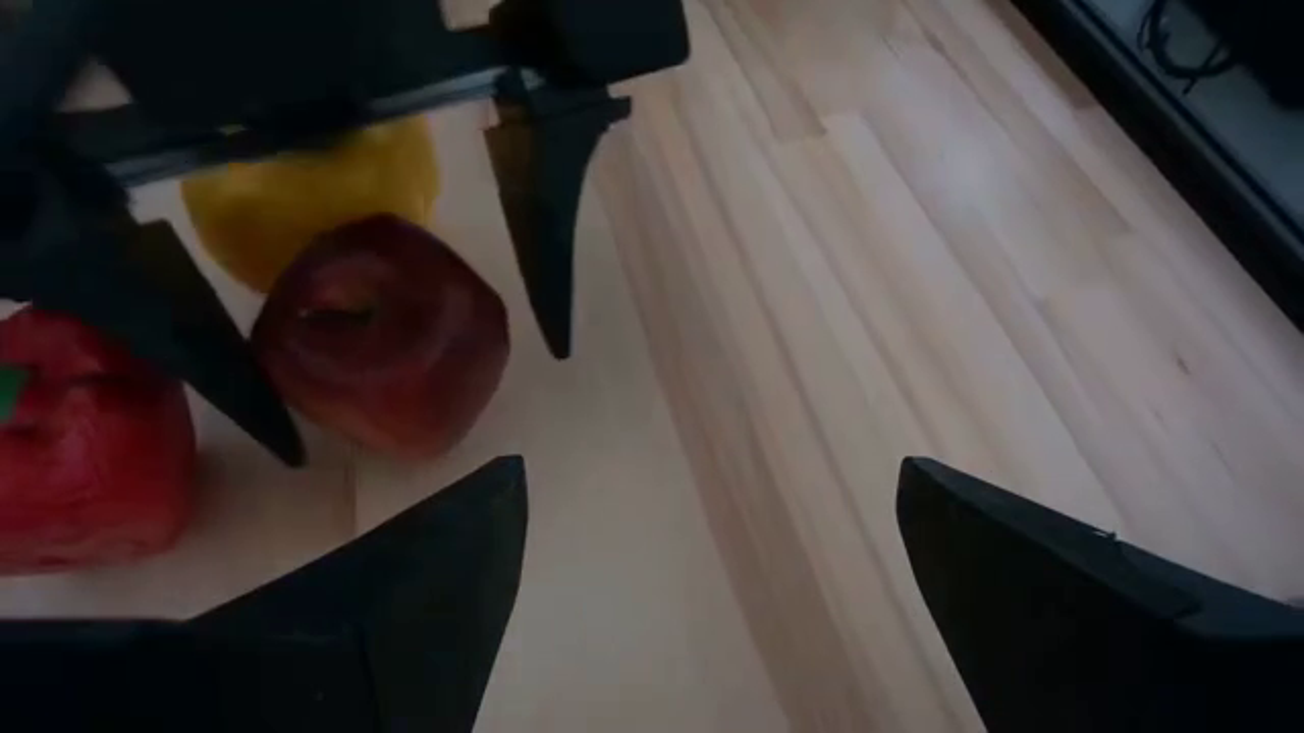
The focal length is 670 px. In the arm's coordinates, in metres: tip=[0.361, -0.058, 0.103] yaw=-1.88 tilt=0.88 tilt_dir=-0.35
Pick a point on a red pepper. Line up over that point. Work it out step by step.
Red pepper: pixel (96, 430)
Where the gripper would land: (671, 607)
Offset right in the image: about -0.139 m
Offset up in the image: about 0.026 m
Image right, in the arm's axes = (cos(yaw), sin(yaw)) = (cos(-1.88), sin(-1.88)) = (-0.304, -0.953)
Image up, in the arm's axes = (-sin(yaw), cos(yaw)) = (0.953, -0.304)
Move = offset right * image right + offset up * image up = -0.139 * (-0.304, -0.953) + 0.026 * (0.953, -0.304) = (0.067, 0.125) m
New position = tip + move = (0.361, -0.058) + (0.067, 0.125) = (0.428, 0.067) m
Length of the move = sqrt(0.067^2 + 0.125^2) = 0.142 m
Already lined up (within 0.02 m)? 0.142 >= 0.02, so no
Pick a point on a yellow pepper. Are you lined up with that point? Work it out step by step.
Yellow pepper: pixel (265, 204)
Where the gripper would land: (671, 607)
Offset right in the image: about -0.115 m
Offset up in the image: about 0.089 m
Image right, in the arm's axes = (cos(yaw), sin(yaw)) = (cos(-1.88), sin(-1.88)) = (-0.304, -0.953)
Image up, in the arm's axes = (-sin(yaw), cos(yaw)) = (0.953, -0.304)
Move = offset right * image right + offset up * image up = -0.115 * (-0.304, -0.953) + 0.089 * (0.953, -0.304) = (0.120, 0.083) m
New position = tip + move = (0.361, -0.058) + (0.120, 0.083) = (0.481, 0.025) m
Length of the move = sqrt(0.120^2 + 0.083^2) = 0.146 m
Lined up (within 0.02 m)? 0.146 >= 0.02, so no
